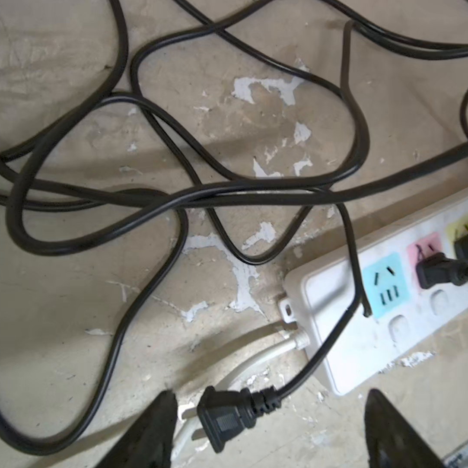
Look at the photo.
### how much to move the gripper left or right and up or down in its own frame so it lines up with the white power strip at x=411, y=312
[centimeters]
right: 9.8 cm; down: 4.7 cm

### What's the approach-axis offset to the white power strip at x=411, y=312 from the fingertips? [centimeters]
10.3 cm

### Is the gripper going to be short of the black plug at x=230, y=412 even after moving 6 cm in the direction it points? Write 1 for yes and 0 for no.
0

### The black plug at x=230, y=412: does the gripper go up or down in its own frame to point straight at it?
down

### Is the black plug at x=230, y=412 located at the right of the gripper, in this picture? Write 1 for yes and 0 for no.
0

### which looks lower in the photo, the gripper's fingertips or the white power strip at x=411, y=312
the gripper's fingertips

